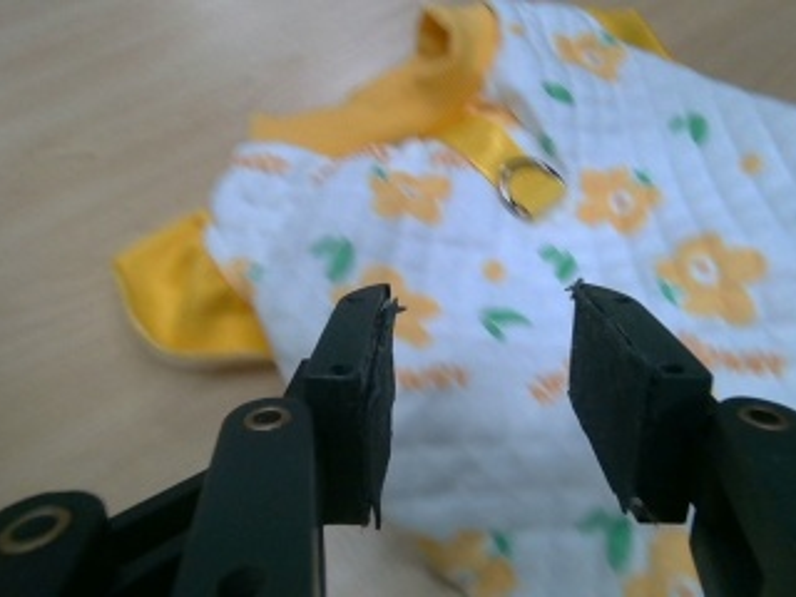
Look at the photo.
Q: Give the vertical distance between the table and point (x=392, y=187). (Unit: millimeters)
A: 20 mm
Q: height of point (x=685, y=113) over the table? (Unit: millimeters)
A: 19 mm
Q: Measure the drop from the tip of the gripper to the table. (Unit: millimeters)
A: 47 mm
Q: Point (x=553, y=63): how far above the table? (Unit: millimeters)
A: 24 mm
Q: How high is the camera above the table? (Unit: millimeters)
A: 146 mm
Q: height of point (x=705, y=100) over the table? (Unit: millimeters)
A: 20 mm
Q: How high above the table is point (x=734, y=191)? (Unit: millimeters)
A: 18 mm
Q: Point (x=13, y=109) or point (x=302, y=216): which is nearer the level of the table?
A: point (x=13, y=109)
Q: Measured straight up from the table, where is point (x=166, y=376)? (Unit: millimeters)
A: 0 mm
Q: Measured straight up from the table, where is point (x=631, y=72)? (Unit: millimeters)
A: 19 mm
